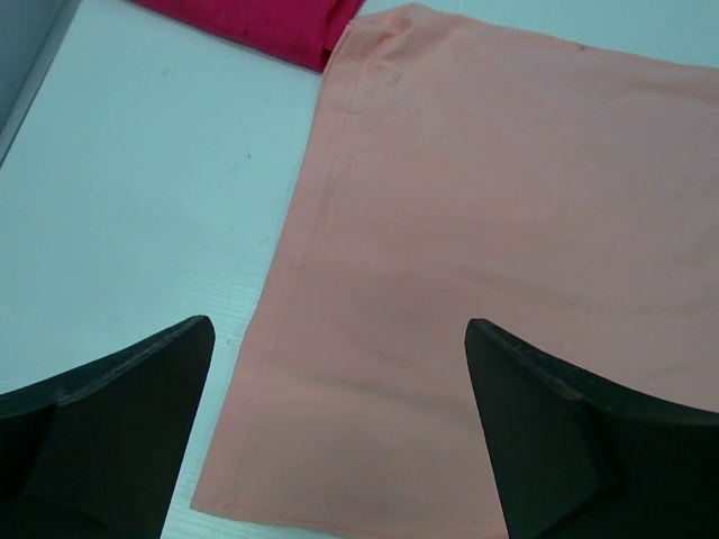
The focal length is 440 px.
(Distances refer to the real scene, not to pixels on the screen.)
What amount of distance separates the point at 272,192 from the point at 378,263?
104 millimetres

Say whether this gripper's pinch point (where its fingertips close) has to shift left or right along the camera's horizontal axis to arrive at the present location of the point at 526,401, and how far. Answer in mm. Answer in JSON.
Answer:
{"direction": "right", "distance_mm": 45}

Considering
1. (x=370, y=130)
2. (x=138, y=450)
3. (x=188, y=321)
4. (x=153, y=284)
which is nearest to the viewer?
(x=138, y=450)

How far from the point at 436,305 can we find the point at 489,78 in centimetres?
21.8

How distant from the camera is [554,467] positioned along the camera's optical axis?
0.286 ft

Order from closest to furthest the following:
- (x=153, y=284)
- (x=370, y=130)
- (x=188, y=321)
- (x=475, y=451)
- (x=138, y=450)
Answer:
(x=138, y=450) < (x=188, y=321) < (x=475, y=451) < (x=153, y=284) < (x=370, y=130)

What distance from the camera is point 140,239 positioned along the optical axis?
0.343m

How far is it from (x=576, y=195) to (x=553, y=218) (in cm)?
3.1

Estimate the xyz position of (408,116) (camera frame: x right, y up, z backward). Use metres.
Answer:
(0.046, 0.138, -0.380)

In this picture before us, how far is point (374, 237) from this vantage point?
0.349 metres

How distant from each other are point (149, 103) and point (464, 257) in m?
0.295

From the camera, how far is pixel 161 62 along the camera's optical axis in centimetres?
38.3

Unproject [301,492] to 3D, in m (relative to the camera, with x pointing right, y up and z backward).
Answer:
(-0.037, -0.149, -0.301)

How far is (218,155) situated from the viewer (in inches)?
14.28

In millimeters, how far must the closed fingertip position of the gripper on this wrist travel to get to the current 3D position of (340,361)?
180

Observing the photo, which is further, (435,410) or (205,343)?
(435,410)

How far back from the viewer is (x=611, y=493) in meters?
0.069

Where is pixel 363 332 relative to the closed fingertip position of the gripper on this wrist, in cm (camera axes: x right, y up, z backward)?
(1.1, -2.6, -18.0)

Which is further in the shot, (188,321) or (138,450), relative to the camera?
(188,321)

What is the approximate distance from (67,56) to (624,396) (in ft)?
1.570

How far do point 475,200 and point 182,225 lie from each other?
0.779 ft

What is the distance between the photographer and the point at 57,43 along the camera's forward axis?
38.8 cm

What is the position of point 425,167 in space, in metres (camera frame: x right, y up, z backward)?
(0.058, 0.090, -0.368)

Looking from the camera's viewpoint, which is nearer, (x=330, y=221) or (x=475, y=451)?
(x=475, y=451)

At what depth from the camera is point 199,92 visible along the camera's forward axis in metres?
0.377

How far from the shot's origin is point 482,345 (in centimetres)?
13.2

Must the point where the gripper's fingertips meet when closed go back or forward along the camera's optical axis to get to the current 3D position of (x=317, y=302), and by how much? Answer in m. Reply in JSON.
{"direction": "forward", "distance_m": 0.185}
